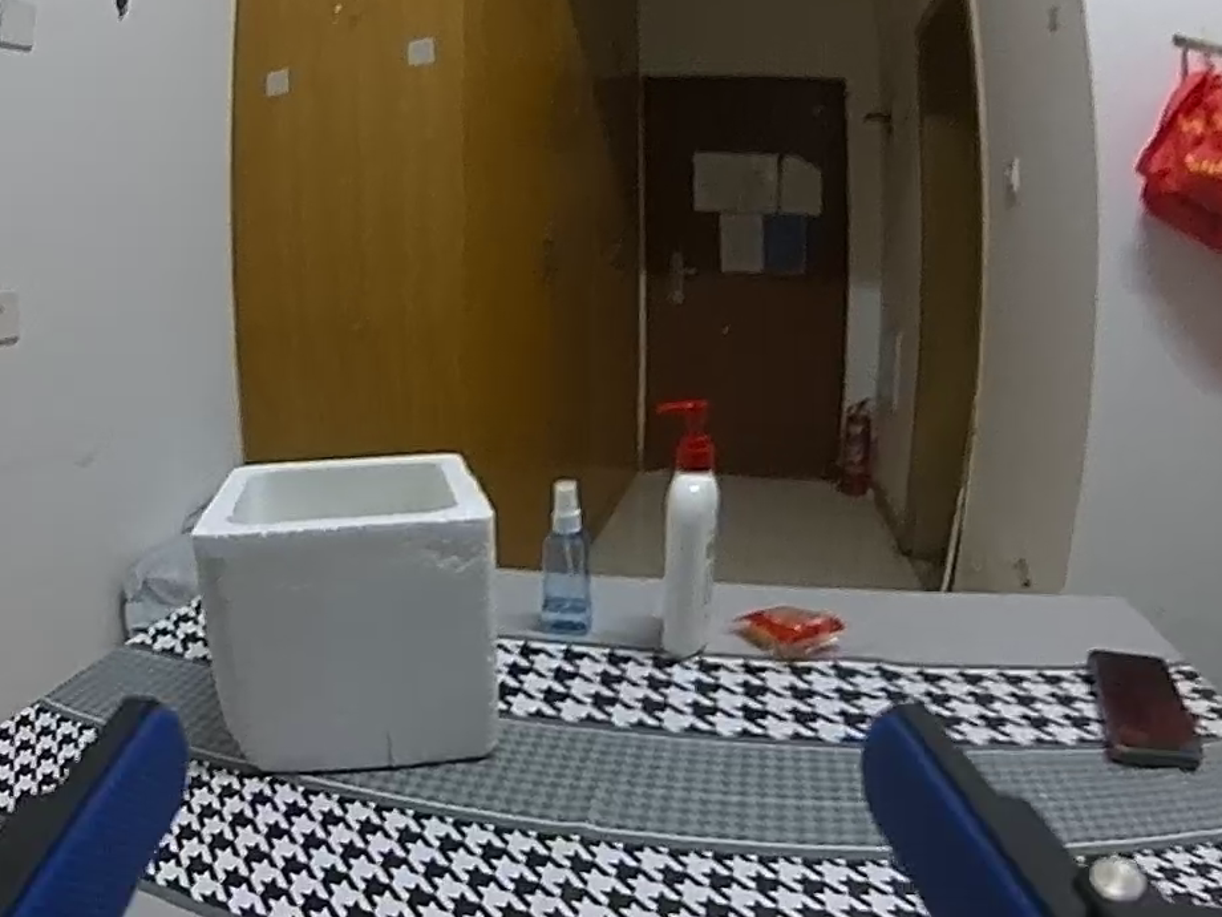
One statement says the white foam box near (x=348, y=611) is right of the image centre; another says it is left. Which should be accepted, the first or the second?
the second
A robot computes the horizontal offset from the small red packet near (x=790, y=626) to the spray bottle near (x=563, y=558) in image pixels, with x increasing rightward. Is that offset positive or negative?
negative
